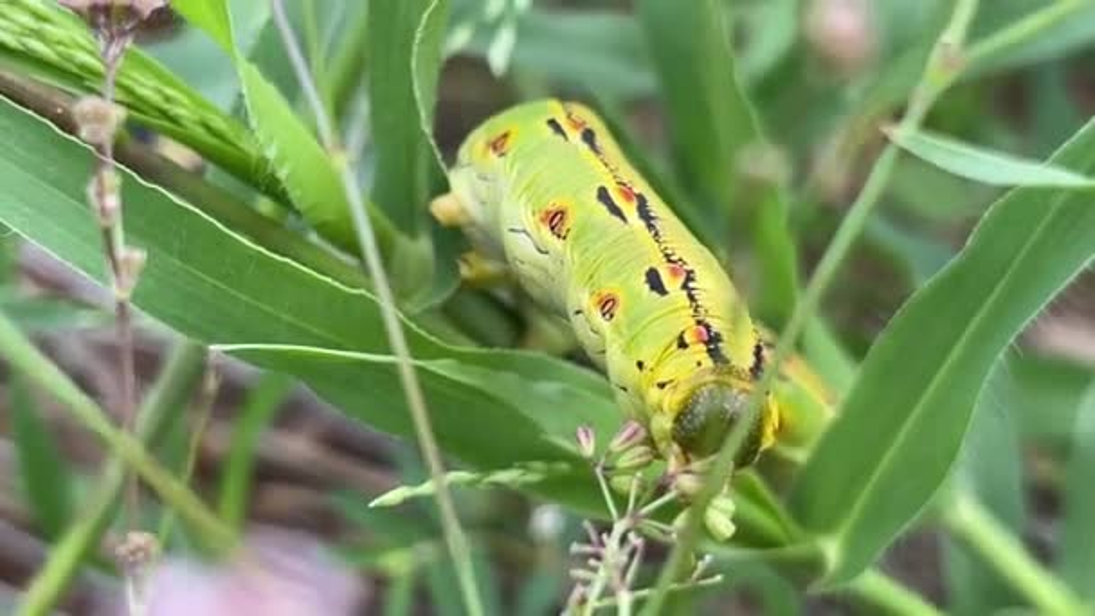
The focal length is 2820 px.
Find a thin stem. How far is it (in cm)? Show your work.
Location: (116, 238)
Endpoints: (105, 11), (130, 526)
Size in the image = sqrt((130 - 105)**2 + (526 - 11)**2) = 516 px
True size ~ 5.5 cm
Distance = focal length * true size / size in the image = 2820 * 5.5 / 516 = 30.1 cm
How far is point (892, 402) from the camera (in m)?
0.405
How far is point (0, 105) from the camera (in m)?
0.354
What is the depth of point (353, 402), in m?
0.379
